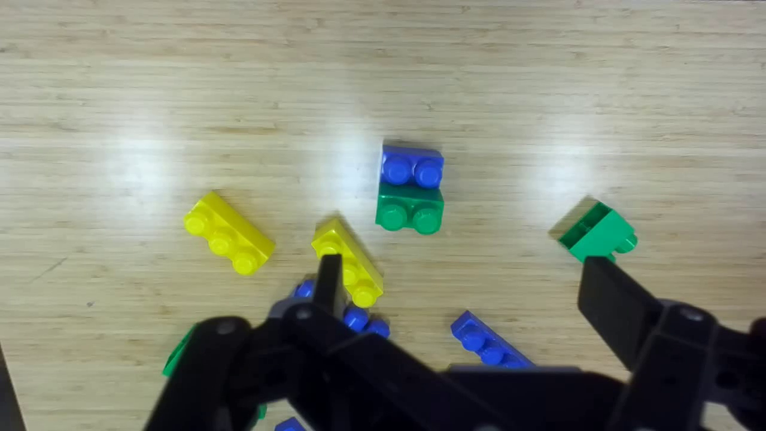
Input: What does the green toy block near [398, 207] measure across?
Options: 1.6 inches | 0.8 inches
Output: 1.6 inches
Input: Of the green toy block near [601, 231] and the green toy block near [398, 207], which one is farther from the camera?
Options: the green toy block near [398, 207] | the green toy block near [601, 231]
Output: the green toy block near [601, 231]
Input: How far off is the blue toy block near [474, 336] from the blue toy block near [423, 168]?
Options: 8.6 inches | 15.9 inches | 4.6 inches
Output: 8.6 inches
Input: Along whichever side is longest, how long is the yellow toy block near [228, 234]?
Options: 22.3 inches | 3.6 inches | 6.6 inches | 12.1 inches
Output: 3.6 inches
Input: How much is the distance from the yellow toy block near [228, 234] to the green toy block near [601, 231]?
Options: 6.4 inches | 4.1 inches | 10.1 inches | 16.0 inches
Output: 16.0 inches
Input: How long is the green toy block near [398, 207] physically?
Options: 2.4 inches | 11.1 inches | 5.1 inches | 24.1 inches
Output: 2.4 inches
